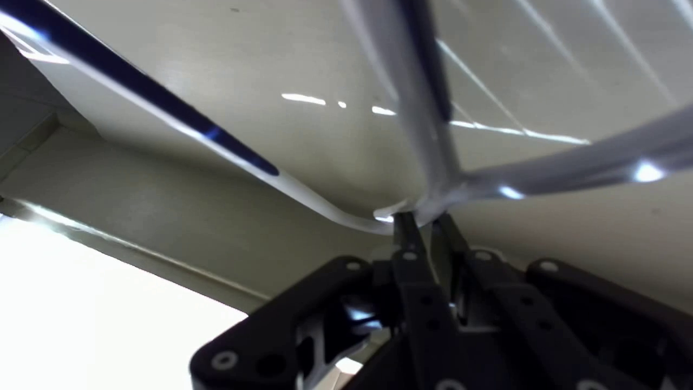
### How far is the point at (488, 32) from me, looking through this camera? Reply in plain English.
The point at (488, 32) sits 13.8 cm from the camera.

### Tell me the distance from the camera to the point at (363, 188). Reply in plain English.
Seen from the camera, the point at (363, 188) lies at a depth of 25.2 cm.

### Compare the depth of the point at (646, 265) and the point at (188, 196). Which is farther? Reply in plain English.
Of the point at (646, 265) and the point at (188, 196), the one sitting further away is the point at (188, 196).

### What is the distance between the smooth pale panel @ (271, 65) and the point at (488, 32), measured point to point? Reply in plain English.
Straight-line distance, the smooth pale panel @ (271, 65) to the point at (488, 32): 10.6 cm.

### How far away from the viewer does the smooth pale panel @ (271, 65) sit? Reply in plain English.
From where the picture was taken, the smooth pale panel @ (271, 65) is about 19.8 cm away.

